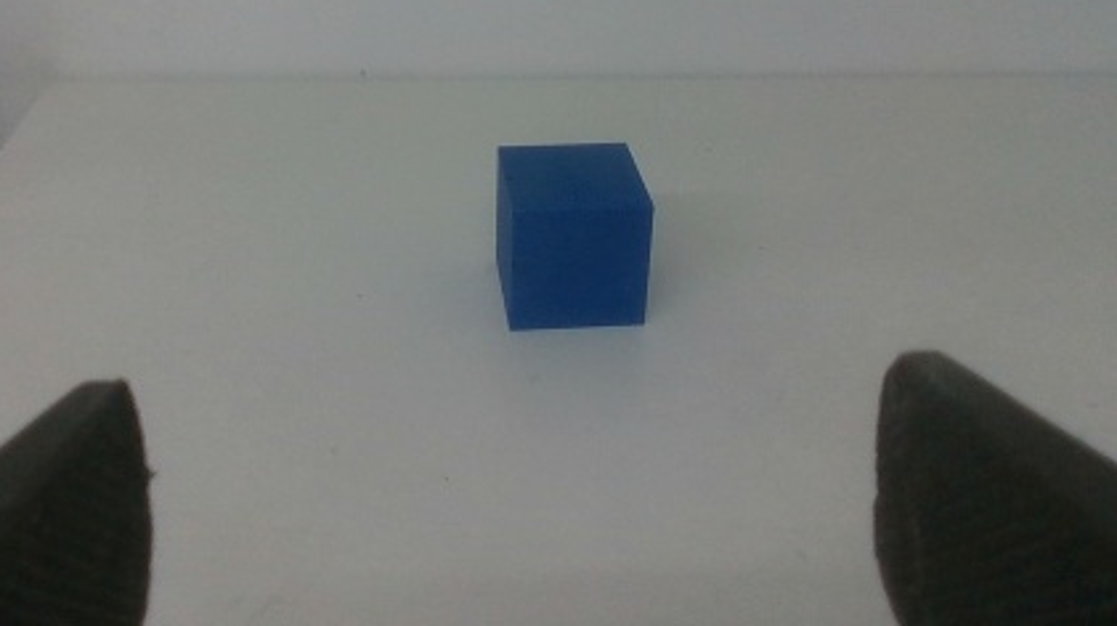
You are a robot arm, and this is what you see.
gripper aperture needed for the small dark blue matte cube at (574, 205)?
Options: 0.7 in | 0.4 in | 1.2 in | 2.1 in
2.1 in
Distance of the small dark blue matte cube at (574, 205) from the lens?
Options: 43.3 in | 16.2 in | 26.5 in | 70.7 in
16.2 in
